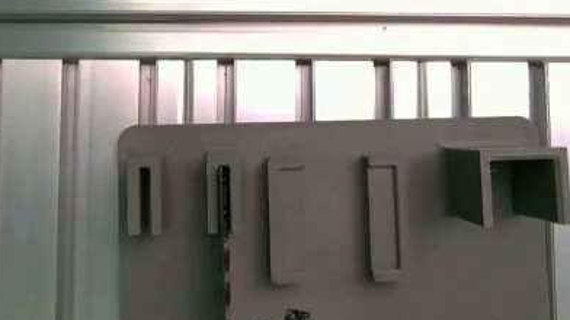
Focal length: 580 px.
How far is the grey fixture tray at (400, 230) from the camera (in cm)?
28.3
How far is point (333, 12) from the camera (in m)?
0.291
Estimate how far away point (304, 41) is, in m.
0.292
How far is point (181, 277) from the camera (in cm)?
27.8
